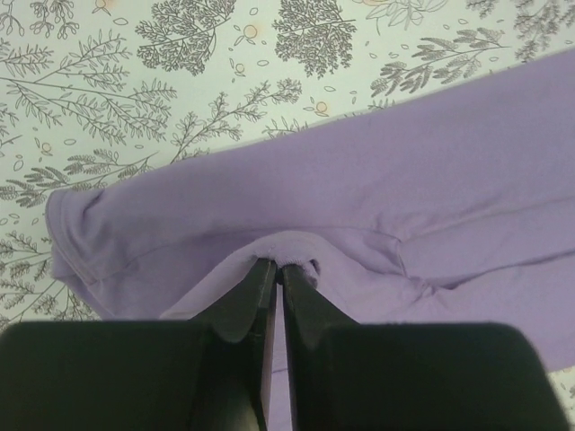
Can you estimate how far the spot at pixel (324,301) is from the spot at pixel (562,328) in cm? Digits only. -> 31.6
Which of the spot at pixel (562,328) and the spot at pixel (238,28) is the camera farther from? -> spot at pixel (562,328)
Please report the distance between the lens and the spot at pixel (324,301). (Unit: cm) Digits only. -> 9.3
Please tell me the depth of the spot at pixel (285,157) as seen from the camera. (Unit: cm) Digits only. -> 25.3
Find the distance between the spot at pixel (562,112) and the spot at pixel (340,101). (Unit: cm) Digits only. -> 17.5
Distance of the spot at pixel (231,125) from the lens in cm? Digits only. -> 25.3
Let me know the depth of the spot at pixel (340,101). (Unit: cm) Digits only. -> 25.8
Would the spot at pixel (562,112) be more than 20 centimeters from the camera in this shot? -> Yes
